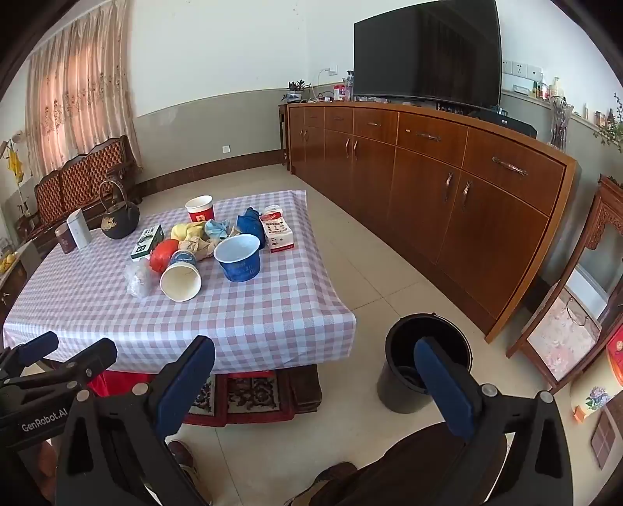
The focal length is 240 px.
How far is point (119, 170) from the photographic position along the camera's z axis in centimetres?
160.3

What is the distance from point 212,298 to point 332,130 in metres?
1.479

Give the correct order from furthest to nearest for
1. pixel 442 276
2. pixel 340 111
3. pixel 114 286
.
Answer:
pixel 340 111
pixel 442 276
pixel 114 286

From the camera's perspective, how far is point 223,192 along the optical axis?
2116 mm

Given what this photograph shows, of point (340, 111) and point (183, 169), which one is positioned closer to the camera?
point (340, 111)

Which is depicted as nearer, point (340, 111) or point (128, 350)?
point (128, 350)

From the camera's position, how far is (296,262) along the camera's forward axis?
0.442m

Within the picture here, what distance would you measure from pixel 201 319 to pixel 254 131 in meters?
2.747

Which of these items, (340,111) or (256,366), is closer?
(256,366)

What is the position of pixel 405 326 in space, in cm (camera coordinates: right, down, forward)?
(24.7, 15.9, 60.1)

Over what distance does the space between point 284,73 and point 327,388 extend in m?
3.052

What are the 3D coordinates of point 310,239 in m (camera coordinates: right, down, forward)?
(-0.009, -0.065, 0.541)

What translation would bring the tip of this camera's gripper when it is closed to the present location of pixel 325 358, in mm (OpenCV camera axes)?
(19, 125, 276)

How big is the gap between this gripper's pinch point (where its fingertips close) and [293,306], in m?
0.230

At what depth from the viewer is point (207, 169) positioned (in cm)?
248.1

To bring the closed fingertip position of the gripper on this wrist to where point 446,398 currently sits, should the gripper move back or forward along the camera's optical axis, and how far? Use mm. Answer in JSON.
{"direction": "back", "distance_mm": 57}

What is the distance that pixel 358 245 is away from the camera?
1.309m

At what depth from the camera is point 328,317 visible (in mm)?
345

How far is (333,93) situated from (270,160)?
126.0 centimetres

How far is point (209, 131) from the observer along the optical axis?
221.9 centimetres

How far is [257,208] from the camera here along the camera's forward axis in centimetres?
64.4

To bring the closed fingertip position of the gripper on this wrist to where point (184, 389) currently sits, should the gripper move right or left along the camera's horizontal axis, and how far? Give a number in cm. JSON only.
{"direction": "left", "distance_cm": 5.1}

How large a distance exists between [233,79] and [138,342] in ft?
9.350

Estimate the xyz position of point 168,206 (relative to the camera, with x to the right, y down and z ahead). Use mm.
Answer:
(-1413, -594, 1967)

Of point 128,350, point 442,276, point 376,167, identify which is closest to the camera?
point 128,350

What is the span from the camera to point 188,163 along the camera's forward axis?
2340mm

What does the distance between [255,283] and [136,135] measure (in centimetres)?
283.4
